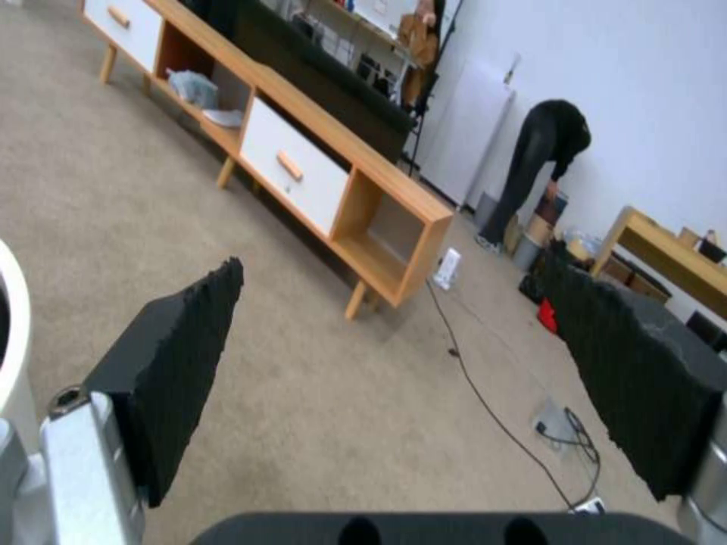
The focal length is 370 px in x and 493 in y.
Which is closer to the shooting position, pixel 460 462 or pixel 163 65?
pixel 460 462

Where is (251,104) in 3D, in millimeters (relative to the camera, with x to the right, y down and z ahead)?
(-422, -474, 1384)

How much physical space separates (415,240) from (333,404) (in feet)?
2.165

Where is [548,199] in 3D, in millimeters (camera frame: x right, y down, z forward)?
(1639, -487, 3256)

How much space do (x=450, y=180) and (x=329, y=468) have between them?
3412 mm

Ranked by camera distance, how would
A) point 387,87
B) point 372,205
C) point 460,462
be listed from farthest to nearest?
point 387,87
point 372,205
point 460,462

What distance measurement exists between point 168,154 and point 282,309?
806mm

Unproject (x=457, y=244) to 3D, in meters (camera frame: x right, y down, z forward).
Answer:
(0.728, -0.166, 2.859)

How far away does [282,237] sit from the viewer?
59.10 inches

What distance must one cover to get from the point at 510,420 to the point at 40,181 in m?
1.617

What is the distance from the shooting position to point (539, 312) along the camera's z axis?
2476 millimetres

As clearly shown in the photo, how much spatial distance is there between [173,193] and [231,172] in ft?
0.893

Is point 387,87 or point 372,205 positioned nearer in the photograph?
point 372,205

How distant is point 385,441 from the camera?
3.215 ft

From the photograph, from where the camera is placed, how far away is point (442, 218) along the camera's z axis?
3.943ft

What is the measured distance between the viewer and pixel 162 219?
1183 millimetres

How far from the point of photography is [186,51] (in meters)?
1.612

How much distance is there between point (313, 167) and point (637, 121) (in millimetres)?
3513

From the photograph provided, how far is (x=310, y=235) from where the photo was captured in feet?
5.395

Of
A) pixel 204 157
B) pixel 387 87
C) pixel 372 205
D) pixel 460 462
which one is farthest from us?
pixel 387 87

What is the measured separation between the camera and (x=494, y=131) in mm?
3695

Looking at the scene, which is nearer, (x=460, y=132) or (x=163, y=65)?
(x=163, y=65)

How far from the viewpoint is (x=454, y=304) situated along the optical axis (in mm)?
1929
